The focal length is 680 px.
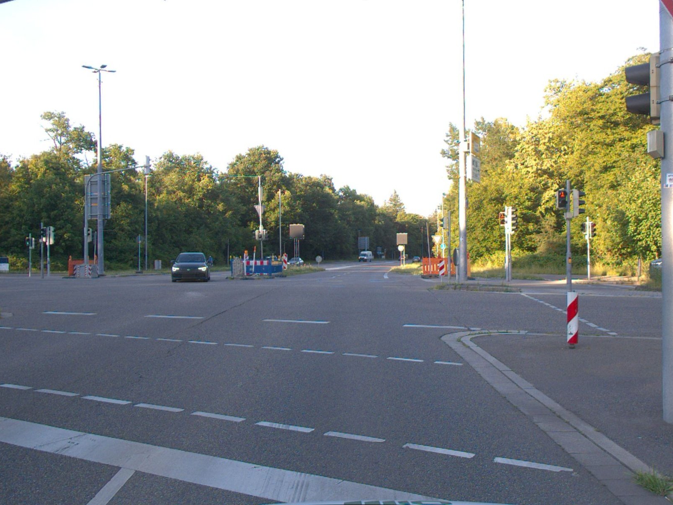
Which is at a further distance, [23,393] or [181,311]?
[181,311]

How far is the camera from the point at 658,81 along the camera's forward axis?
20.1 feet

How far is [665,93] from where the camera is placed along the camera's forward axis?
600 centimetres

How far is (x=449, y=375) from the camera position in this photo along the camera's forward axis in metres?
8.19

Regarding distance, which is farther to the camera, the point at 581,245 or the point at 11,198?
the point at 11,198

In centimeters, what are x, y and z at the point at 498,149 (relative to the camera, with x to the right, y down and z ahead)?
(1813, -1098, 7522)

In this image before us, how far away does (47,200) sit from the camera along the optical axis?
214 feet

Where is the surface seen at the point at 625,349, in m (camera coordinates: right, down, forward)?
(4.23, 1.35, 9.81)

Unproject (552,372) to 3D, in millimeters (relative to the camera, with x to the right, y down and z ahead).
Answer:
(2663, 1406, 8286)

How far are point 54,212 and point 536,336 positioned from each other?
62.4m

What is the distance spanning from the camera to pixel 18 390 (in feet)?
24.1

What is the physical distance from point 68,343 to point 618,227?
128 ft

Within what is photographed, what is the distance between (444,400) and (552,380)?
1.77 metres

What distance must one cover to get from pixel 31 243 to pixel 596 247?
149 feet

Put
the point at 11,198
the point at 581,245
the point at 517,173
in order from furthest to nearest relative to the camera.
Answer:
the point at 11,198 > the point at 517,173 > the point at 581,245

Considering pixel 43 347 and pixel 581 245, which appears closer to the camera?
pixel 43 347

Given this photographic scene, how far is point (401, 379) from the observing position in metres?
7.95

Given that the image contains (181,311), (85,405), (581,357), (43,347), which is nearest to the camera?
(85,405)

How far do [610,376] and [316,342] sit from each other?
468 cm

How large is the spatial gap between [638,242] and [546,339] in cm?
3506

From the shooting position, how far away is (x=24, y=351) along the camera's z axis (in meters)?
10.4

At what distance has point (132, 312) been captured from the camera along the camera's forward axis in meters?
16.6

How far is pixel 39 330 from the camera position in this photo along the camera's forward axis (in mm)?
13133
